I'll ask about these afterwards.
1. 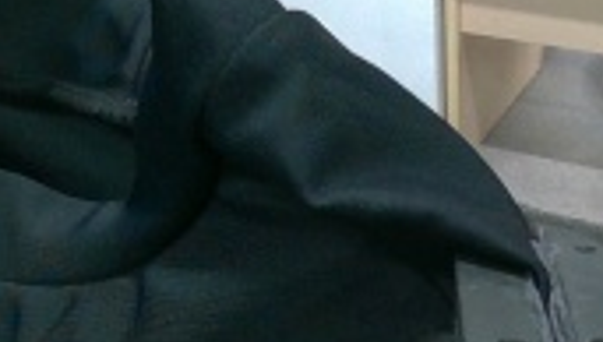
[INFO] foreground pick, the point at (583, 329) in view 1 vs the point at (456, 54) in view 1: point at (583, 329) in view 1
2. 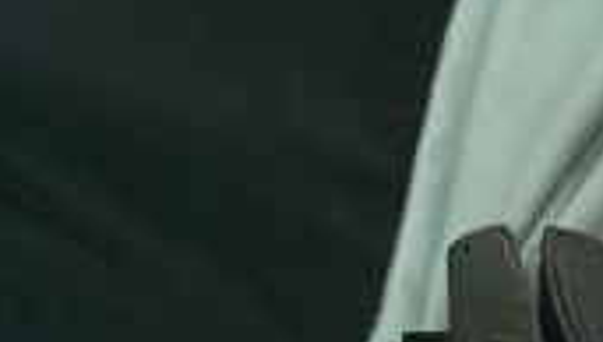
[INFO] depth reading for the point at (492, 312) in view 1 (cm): 9
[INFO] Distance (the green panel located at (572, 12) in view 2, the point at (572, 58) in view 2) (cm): 1
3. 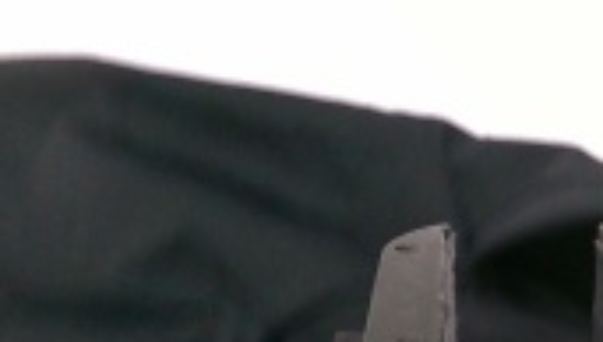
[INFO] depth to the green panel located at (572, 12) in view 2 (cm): 14
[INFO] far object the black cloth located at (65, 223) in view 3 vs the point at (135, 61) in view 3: point at (135, 61) in view 3
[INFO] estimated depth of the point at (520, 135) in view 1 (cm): 177
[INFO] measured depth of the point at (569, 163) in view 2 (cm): 12
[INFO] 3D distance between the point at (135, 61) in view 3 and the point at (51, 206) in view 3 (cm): 6
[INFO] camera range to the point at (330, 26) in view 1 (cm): 164
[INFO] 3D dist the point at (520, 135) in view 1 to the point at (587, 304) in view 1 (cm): 176
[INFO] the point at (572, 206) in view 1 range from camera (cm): 151
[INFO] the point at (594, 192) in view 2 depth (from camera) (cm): 12
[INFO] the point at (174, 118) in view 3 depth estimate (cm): 21
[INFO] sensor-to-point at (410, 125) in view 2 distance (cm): 15
